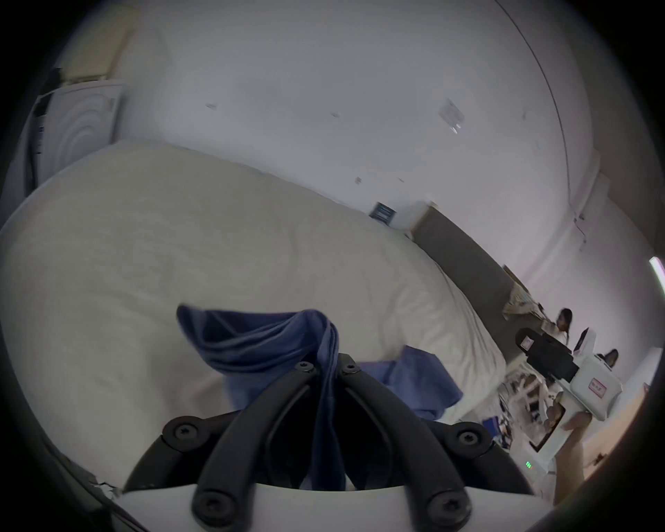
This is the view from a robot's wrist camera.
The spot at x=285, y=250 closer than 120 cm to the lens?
yep
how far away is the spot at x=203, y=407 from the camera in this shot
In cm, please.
17.1 cm
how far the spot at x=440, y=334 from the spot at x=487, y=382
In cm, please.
32.1 cm
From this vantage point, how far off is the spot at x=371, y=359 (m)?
0.383 m
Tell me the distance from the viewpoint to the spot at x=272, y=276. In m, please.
0.411 m
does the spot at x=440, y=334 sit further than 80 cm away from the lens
nope
